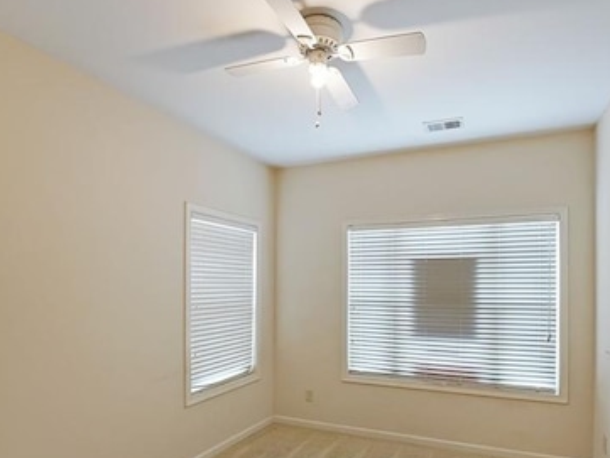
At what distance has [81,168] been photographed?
8.40 feet

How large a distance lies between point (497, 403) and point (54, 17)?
374 cm

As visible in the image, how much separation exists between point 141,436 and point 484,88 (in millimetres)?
3151

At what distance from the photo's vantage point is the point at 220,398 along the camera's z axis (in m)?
3.40

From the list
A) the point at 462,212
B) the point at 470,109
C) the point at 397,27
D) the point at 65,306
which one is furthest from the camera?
the point at 462,212

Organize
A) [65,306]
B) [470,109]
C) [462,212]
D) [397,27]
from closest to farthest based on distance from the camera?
[397,27] → [65,306] → [470,109] → [462,212]

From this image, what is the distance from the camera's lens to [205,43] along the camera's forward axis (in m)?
2.23

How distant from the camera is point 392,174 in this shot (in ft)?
12.4

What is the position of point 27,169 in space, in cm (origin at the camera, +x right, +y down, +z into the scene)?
(-139, -28, 229)

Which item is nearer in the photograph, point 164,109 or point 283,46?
point 283,46

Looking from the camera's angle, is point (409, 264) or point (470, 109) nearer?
point (470, 109)

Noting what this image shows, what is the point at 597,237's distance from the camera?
2.83m

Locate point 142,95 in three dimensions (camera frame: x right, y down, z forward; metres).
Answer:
(-1.02, -0.84, 2.88)

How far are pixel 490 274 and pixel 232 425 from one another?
2581 mm

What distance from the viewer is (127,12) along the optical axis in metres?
2.04

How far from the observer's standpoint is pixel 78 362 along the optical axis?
2415 millimetres

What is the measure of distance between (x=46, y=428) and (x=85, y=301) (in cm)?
70

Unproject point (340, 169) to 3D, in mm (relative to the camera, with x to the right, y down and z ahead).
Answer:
(374, -548, 4035)

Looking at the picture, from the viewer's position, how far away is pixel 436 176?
3.57 meters

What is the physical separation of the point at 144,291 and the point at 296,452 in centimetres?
181

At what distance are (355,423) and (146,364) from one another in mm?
1963

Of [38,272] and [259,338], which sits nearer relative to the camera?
[38,272]

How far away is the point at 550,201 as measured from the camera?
3.09 meters
